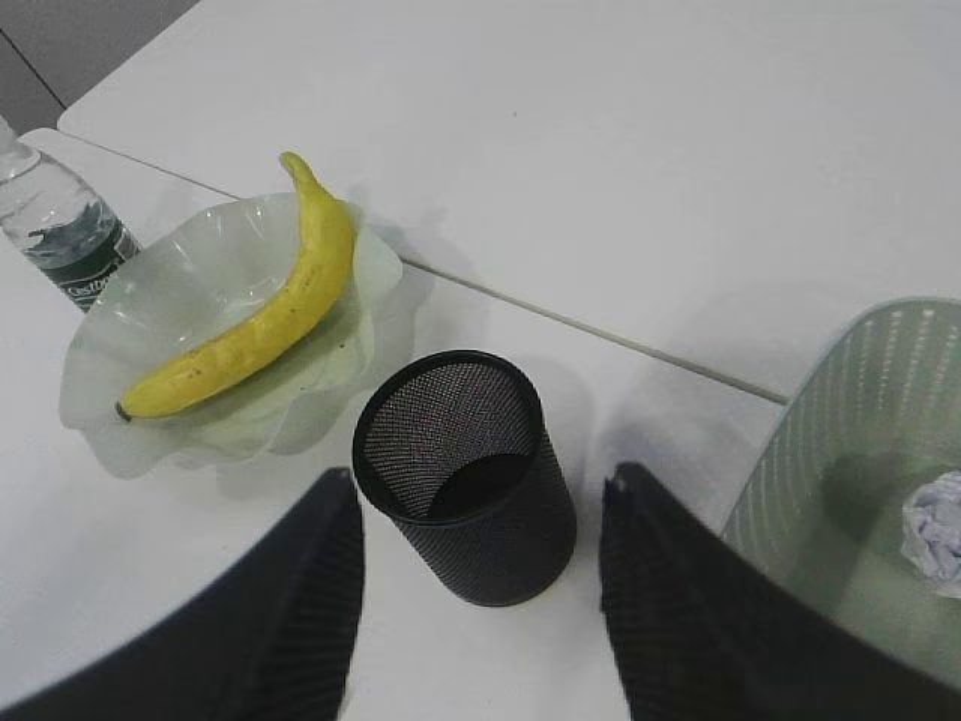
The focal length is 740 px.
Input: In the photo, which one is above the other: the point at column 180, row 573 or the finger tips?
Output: the finger tips
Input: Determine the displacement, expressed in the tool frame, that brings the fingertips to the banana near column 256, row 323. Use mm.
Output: left 135 millimetres, then down 116 millimetres, then forward 335 millimetres
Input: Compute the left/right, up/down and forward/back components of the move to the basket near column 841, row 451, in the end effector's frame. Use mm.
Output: right 176 millimetres, then down 124 millimetres, then forward 193 millimetres
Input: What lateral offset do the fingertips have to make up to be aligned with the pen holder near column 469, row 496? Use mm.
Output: left 1 millimetre
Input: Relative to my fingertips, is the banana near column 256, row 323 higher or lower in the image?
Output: higher
